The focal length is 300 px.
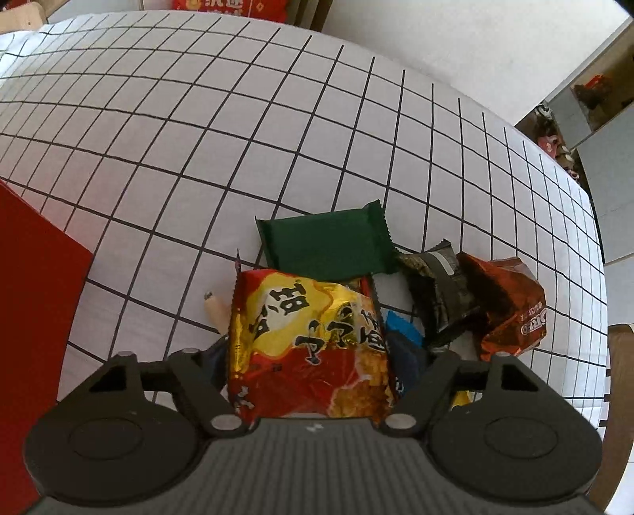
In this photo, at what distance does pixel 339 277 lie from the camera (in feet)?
0.625

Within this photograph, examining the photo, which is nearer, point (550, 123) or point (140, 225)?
point (140, 225)

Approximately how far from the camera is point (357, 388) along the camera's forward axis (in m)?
0.117

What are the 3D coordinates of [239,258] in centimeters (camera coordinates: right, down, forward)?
(-4.7, -0.4, 18.4)

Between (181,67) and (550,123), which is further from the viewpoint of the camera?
(550,123)

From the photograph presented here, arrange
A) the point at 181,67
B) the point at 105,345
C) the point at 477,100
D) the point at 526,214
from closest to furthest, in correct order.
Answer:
the point at 105,345 → the point at 181,67 → the point at 526,214 → the point at 477,100

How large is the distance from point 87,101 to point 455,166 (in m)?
0.363

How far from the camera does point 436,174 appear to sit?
0.242 m

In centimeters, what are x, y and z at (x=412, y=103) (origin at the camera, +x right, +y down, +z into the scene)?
(10.2, -16.6, 26.2)

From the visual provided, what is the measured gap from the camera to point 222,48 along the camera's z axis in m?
0.233

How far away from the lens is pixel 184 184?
0.624 feet

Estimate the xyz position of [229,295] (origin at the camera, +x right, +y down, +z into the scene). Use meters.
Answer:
(-0.052, 0.020, 0.178)

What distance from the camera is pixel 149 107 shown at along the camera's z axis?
0.657 ft

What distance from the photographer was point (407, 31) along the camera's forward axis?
26.79 inches

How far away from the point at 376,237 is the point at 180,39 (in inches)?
11.56

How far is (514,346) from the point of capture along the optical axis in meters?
0.166

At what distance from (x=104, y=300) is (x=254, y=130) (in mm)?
166

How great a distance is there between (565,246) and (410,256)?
0.263 metres

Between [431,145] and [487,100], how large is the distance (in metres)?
0.927

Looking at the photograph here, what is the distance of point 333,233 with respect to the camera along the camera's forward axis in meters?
0.193

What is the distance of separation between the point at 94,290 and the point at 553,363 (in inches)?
16.25

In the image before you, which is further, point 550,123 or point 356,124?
point 550,123

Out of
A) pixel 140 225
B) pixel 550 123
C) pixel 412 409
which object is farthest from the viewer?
pixel 550 123
